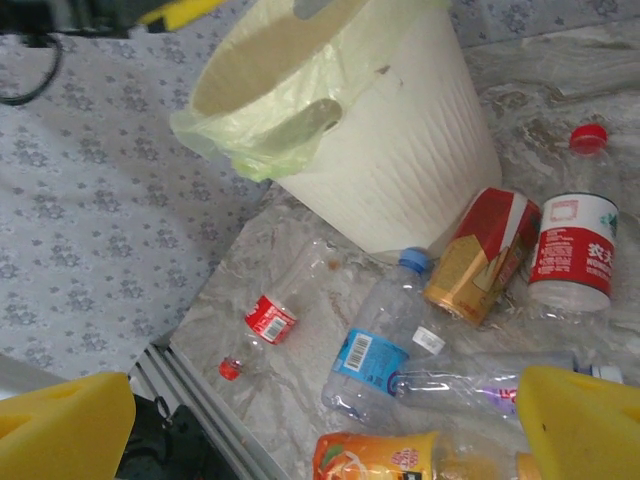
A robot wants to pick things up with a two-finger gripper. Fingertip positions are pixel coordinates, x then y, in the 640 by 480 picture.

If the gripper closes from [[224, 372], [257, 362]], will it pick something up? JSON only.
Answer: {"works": true}

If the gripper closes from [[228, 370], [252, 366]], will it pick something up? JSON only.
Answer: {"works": true}

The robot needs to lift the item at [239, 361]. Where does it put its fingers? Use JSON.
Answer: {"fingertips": [[236, 387], [243, 353]]}

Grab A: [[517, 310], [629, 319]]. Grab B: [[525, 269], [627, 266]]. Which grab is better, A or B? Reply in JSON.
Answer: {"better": "B", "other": "slips"}

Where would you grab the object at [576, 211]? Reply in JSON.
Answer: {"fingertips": [[528, 255], [629, 259]]}

